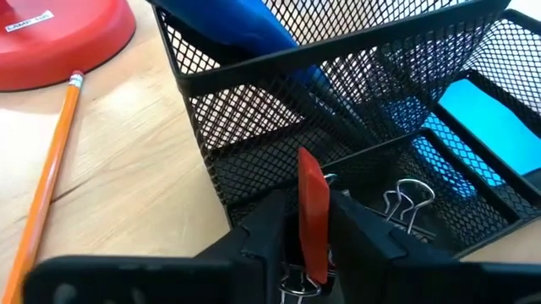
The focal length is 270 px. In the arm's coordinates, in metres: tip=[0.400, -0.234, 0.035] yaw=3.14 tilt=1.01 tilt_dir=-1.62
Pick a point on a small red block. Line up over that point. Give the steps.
Small red block: pixel (313, 212)
Where the gripper would land: (298, 202)
Gap right in the image ≈ 0.001 m
Gap up in the image ≈ -0.013 m
Image right, in the arm's axes = (cos(yaw), sin(yaw)) = (cos(3.14), sin(3.14)) = (-1.000, 0.002)
Image up, in the arm's axes = (-sin(yaw), cos(yaw)) = (-0.002, -1.000)
Move = gap right × image right + gap up × image up = 0.001 × (-1.000, 0.002) + (-0.013) × (-0.002, -1.000) = (-0.001, 0.013) m
Goal = tip + move = (0.400, -0.234) + (-0.001, 0.013) = (0.399, -0.221) m
Distance to move = √((-0.001)² + 0.013²) = 0.013 m
Lined up to begin with (within 0.02 m)? 0.013 < 0.02, so yes
